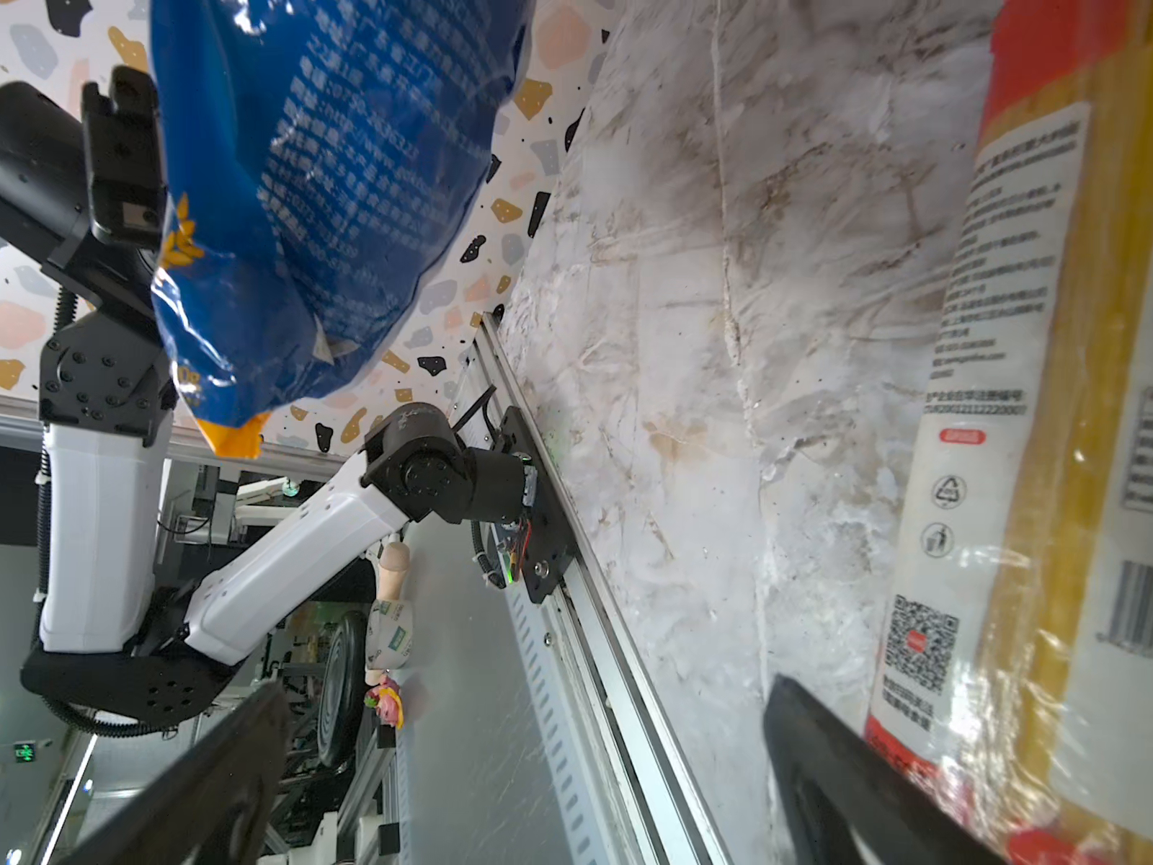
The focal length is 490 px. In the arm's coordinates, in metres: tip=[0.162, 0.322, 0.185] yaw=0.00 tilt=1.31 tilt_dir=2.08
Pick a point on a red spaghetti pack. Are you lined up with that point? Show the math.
Red spaghetti pack: at (1014, 375)
Going straight down, the gripper lands at: (908, 714)
Error right in the picture: about 0.063 m
Error up in the picture: about 0.081 m
Picture right, in the arm's axes = (cos(yaw), sin(yaw)) = (cos(0.00), sin(0.00)) = (1.000, 0.000)
Picture up, in the arm's axes = (-sin(yaw), cos(yaw)) = (0.000, 1.000)
Move = error right * picture right + error up * picture up = 0.063 * (1.000, 0.000) + 0.081 * (0.000, 1.000) = (0.063, 0.081) m
Target = tip + move = (0.162, 0.322) + (0.063, 0.081) = (0.225, 0.403) m
Length of the move = sqrt(0.063^2 + 0.081^2) = 0.103 m
Lined up (within 0.02 m)? 0.103 >= 0.02, so no
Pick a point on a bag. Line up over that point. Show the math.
Bag: at (326, 188)
Going straight down, the gripper lands at: (908, 714)
Error right in the picture: about -0.014 m
Error up in the picture: about 0.128 m
Picture right, in the arm's axes = (cos(yaw), sin(yaw)) = (cos(0.00), sin(0.00)) = (1.000, 0.000)
Picture up, in the arm's axes = (-sin(yaw), cos(yaw)) = (0.000, 1.000)
Move = error right * picture right + error up * picture up = -0.014 * (1.000, 0.000) + 0.128 * (0.000, 1.000) = (-0.014, 0.128) m
Target = tip + move = (0.162, 0.322) + (-0.014, 0.128) = (0.148, 0.450) m
Length of the move = sqrt((-0.014)^2 + 0.128^2) = 0.129 m
Lined up already (within 0.02 m)? 0.129 >= 0.02, so no
